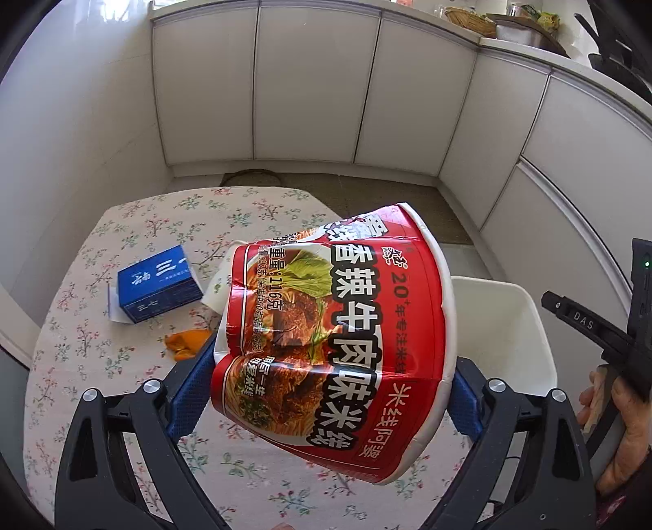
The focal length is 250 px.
how far away is the blue box at (157, 283) from the camera in this shot
Roughly is fine. Answer: 235 mm
Is point (435, 374) less than 100 mm from the camera? Answer: yep
What's the camera depth reading for the crushed red noodle cup at (338, 343)? Roughly is fine. Answer: 76 mm
If I'm looking through this camera, how far away is the floral table at (135, 228)? Roughly is fine. Answer: 328 mm
Which one is more in the foreground, the bin at (501, 326) or point (498, 153)? Answer: the bin at (501, 326)
Of the two, point (166, 385) and point (485, 135), which one is farther back? Answer: point (485, 135)
What's the depth to point (224, 84)? Roughly is fine. Answer: 652 mm
What's the camera's distance to point (319, 439)? Roughly is fine. Answer: 72 mm
